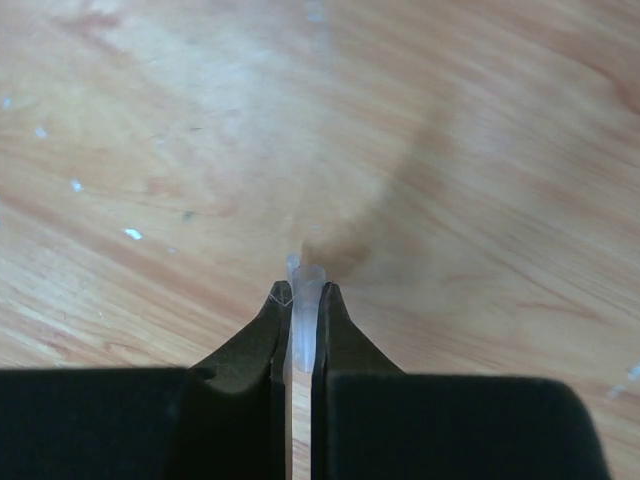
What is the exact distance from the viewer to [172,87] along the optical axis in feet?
0.447

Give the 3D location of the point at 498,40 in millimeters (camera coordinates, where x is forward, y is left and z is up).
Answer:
(113, -48, 54)

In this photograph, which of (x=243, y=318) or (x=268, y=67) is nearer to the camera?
(x=268, y=67)

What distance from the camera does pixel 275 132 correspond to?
13.6 cm

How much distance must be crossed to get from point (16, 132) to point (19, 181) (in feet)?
0.064

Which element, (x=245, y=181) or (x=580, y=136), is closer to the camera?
(x=580, y=136)

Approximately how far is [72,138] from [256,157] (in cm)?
6.7

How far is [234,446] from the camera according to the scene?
0.054 meters

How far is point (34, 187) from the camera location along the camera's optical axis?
16.4 cm

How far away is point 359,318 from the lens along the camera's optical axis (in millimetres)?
162

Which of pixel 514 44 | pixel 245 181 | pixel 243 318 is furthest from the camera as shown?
pixel 243 318

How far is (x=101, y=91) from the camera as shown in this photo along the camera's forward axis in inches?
5.56

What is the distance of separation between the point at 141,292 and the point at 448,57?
0.468 ft

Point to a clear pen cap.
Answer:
(306,315)

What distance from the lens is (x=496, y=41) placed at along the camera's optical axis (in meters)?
0.114

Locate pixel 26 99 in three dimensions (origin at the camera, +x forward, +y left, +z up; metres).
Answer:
(0.148, 0.101, 0.048)

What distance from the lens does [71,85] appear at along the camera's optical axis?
0.142 meters

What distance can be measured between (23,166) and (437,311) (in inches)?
6.35
